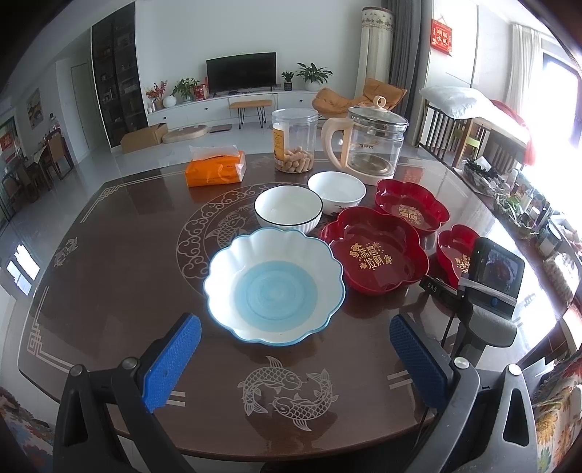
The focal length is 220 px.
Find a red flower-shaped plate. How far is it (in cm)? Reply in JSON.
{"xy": [378, 250], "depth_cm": 37.1}
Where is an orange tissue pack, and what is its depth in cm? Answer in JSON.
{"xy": [223, 165], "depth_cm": 49.7}
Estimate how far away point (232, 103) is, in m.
2.18
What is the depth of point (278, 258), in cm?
34.6
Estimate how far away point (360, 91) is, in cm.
216.4
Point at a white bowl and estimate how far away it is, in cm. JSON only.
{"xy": [273, 288], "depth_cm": 31.6}
